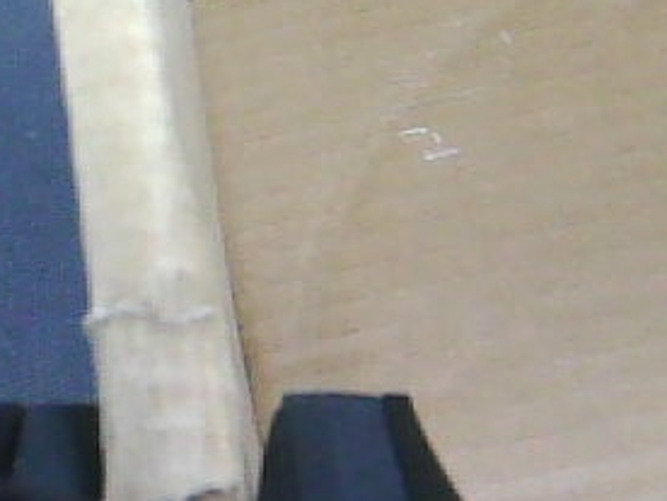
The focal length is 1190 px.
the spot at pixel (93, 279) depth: 100 mm
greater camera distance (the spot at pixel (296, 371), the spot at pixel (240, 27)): the spot at pixel (240, 27)
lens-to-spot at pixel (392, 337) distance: 303 mm
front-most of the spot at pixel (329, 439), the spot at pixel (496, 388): the spot at pixel (329, 439)
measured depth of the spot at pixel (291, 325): 289 mm
